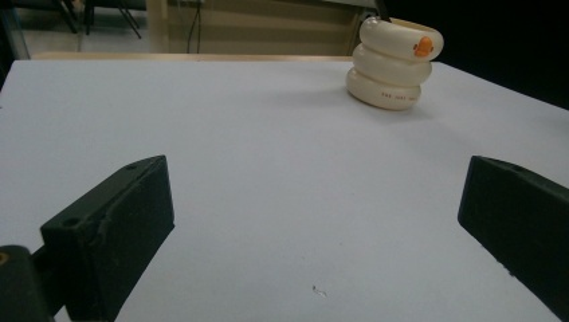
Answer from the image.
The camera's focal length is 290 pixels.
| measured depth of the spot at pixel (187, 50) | 151 cm |
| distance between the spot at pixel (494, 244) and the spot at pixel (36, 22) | 389 cm |
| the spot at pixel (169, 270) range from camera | 15 cm |
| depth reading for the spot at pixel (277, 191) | 21 cm |
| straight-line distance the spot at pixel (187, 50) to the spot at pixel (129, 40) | 161 cm |
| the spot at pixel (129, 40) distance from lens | 270 cm |
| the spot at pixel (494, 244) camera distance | 8 cm |
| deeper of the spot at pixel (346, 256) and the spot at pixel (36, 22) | The spot at pixel (36, 22) |
